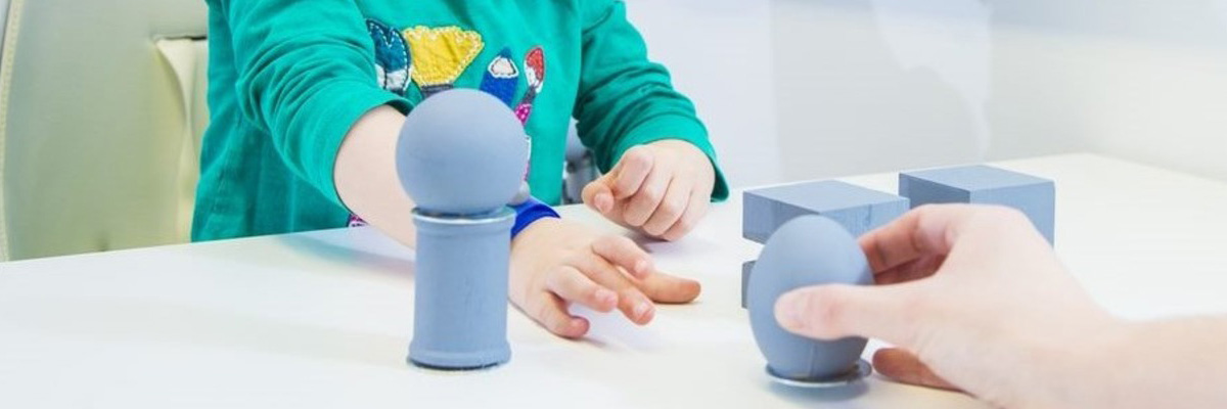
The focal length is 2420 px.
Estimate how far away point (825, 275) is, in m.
1.110
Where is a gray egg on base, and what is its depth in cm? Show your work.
Pixel: (798, 270)
Opposite edges: (803, 382), (808, 215)
Apparent size = sqrt((808 - 803)**2 + (382 - 215)**2) = 167 px
Real size ~ 7.8 cm
Distance from the camera = focal length * real size / apparent size = 2420 * 7.8 / 167 = 113.0 cm
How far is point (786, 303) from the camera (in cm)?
110.4
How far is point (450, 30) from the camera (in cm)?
165.5
